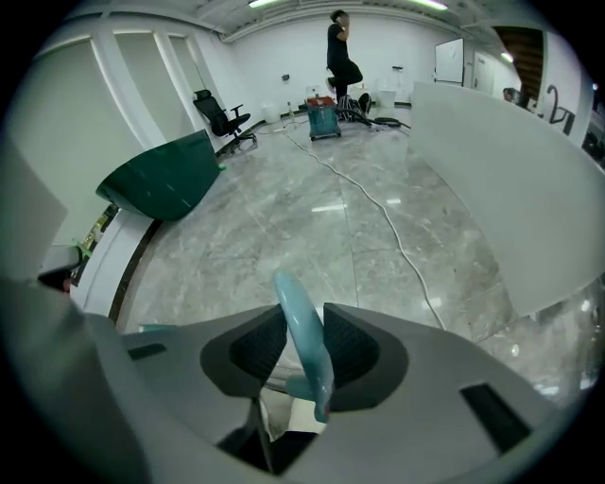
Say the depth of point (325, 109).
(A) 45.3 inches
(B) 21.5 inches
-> (A) 45.3 inches
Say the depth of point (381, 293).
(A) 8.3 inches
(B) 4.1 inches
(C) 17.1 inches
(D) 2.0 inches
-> (C) 17.1 inches
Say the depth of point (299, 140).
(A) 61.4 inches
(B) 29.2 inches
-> (A) 61.4 inches
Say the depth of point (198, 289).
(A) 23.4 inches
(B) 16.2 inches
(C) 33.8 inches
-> (A) 23.4 inches
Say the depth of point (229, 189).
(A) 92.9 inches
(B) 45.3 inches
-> (B) 45.3 inches
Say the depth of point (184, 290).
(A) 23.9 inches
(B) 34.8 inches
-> (A) 23.9 inches
